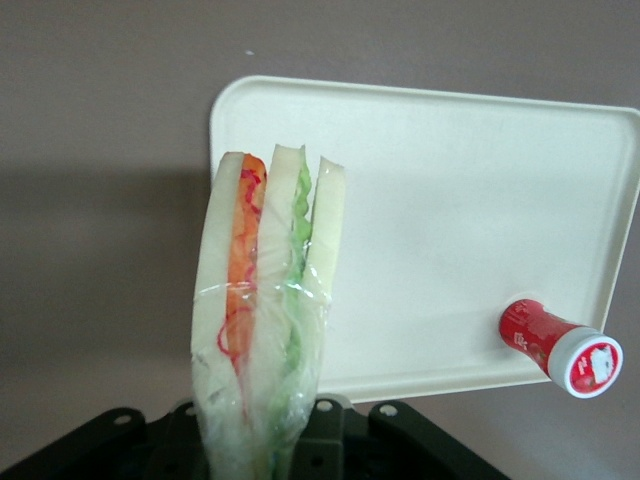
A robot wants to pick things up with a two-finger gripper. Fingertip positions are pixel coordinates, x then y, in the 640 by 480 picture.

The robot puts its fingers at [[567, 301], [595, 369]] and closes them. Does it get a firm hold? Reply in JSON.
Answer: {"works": true}

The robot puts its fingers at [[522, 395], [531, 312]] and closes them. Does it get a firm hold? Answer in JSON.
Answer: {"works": false, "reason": "slips"}

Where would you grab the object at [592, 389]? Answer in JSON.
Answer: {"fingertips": [[537, 385], [589, 313]]}

